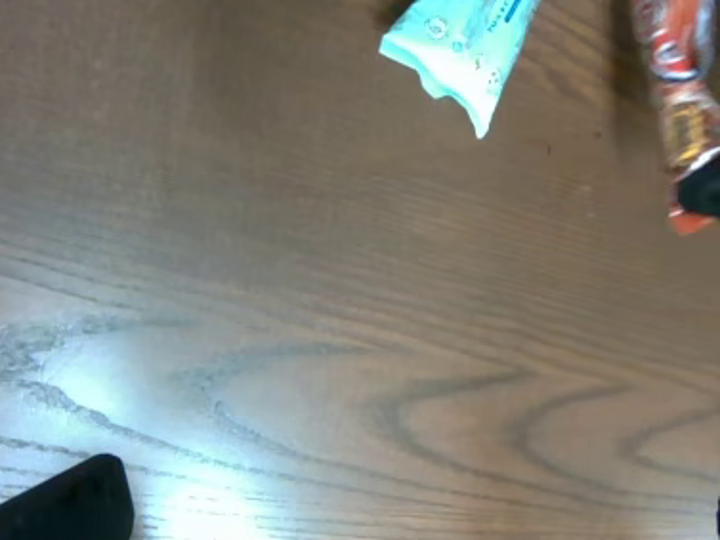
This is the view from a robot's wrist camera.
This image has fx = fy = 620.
Need depth of pixel column 491, row 279 from the camera. Answer in centimeters.
39.2
What's the additional depth of pixel column 677, row 460 compared with pixel column 577, row 18? Answer in centimeters.
6.6
how about pixel column 373, row 313, is it farther than 20 cm from the camera
(Y/N)
Y
Under 30 cm from the camera, pixel column 426, row 405? (Y/N)
N
Under 80 cm from the camera, pixel column 216, row 304? (Y/N)
Y
Guess how far pixel column 289, row 395 is from the lens. Answer in centimeters.
36.9
